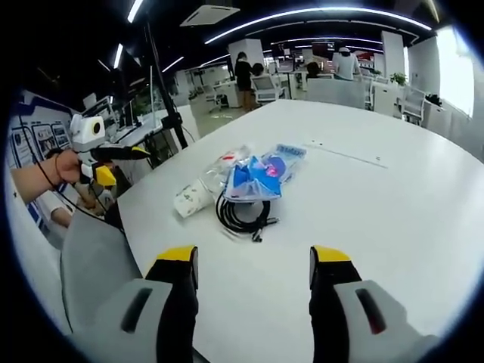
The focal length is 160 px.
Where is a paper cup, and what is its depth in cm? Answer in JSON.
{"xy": [193, 198], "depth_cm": 31.6}
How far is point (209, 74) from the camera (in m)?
4.648
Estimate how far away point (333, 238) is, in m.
0.235
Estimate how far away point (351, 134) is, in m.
0.498
